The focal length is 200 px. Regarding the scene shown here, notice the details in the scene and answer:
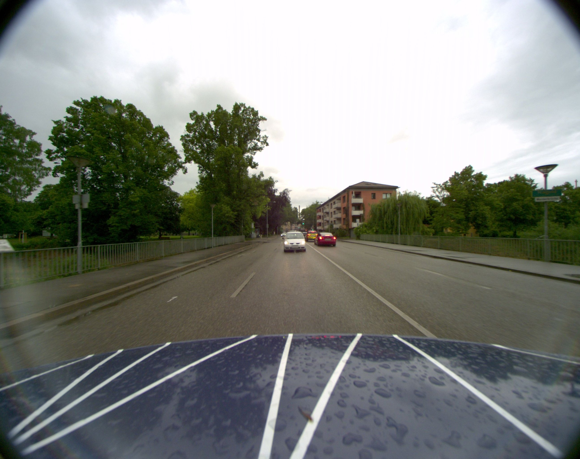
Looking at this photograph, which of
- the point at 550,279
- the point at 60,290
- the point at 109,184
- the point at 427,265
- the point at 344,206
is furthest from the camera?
the point at 344,206

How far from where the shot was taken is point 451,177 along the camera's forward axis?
134ft

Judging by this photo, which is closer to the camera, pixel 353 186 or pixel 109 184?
pixel 109 184

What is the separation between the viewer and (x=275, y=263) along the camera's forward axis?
10.8 metres

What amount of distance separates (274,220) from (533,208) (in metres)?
51.7

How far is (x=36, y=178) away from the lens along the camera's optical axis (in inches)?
1622

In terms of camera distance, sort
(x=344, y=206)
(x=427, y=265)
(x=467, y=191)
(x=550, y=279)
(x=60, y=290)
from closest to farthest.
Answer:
(x=60, y=290)
(x=550, y=279)
(x=427, y=265)
(x=467, y=191)
(x=344, y=206)

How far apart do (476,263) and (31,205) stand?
72.5 m

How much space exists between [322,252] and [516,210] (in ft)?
145

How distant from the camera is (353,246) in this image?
20.7 m

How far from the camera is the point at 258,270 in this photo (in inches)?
349

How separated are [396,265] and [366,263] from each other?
1.32 meters

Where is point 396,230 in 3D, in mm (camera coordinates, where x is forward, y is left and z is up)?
(32498, -16788, 207)

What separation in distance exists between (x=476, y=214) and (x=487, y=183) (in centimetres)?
656

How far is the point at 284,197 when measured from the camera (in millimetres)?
57433

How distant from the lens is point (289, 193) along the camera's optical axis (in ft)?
199

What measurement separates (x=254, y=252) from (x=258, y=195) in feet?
43.8

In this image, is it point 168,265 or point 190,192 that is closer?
point 168,265

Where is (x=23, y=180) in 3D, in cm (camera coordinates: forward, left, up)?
(4005, 5260, 1000)

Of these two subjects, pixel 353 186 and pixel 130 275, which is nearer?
pixel 130 275

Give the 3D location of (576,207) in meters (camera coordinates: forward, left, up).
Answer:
(39.09, -54.79, 4.63)

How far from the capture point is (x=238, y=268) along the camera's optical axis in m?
9.56

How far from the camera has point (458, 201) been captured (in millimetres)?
38120
